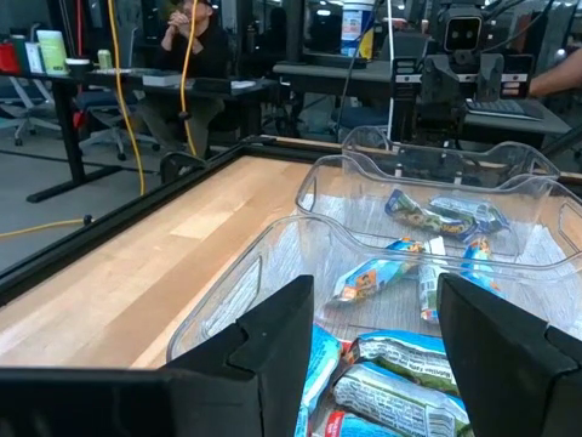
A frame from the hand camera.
Question: Need to know if pixel column 87, row 124 is further from the camera than pixel column 24, row 315. Reply YES or NO.
Answer: YES.

Question: How much is the distance from pixel column 87, row 124 to pixel column 440, row 128? Measure in meters.
Answer: 4.26

Question: Report the depth value at pixel column 549, row 284. Measure in meters.
Answer: 0.28

